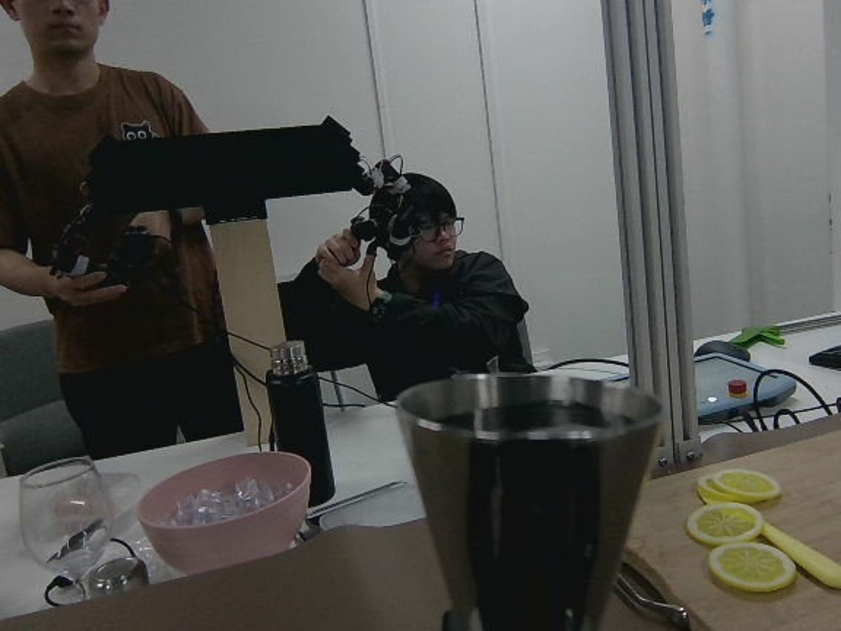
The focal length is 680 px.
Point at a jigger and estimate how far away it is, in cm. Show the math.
Location: (530, 463)
Edge pixels: (424, 502), (634, 502)
Size in the image = 634 - 424 = 210 px
Actual size ≈ 4.7 cm
Depth = focal length · actual size / size in the image = 680 · 4.7 / 210 = 15.2 cm
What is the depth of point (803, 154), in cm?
243.0
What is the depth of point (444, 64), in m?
2.70
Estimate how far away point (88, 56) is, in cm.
140.1
